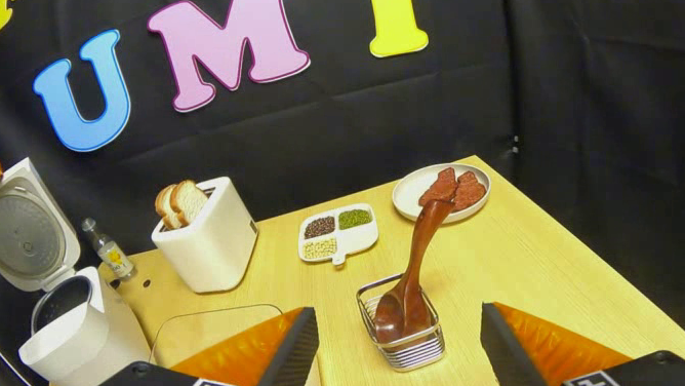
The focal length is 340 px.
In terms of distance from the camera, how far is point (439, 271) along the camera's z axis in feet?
1.56

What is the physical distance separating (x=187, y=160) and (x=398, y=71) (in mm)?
613

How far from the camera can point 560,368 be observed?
76mm

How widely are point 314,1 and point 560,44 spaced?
637 mm

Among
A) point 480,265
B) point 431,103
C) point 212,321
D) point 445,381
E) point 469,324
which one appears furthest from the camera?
point 431,103

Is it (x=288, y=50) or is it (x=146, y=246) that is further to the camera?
(x=146, y=246)

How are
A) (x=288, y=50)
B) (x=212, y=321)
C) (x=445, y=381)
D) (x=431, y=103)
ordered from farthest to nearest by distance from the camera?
1. (x=431, y=103)
2. (x=288, y=50)
3. (x=212, y=321)
4. (x=445, y=381)

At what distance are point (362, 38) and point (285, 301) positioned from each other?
2.236 ft

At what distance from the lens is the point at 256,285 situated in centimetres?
57.8

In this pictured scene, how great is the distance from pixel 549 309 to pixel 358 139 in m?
0.65

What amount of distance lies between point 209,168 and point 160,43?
1.295 feet

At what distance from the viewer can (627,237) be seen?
0.59 meters

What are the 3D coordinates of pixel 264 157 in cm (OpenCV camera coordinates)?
(-20.5, -10.0, 82.9)

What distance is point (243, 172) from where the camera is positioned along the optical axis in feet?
2.75

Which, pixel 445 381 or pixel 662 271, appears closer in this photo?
pixel 445 381

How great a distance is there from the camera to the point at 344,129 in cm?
83.0

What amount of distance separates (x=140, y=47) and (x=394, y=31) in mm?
661

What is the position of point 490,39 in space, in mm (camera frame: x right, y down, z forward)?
(409, -493, 764)

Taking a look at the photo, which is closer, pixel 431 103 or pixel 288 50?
pixel 288 50

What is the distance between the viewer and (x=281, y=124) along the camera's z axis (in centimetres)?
79.7

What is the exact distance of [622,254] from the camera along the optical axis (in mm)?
610

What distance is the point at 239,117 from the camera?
0.77 metres

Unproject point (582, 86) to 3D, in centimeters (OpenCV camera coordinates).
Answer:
(58.2, -29.0, 60.3)
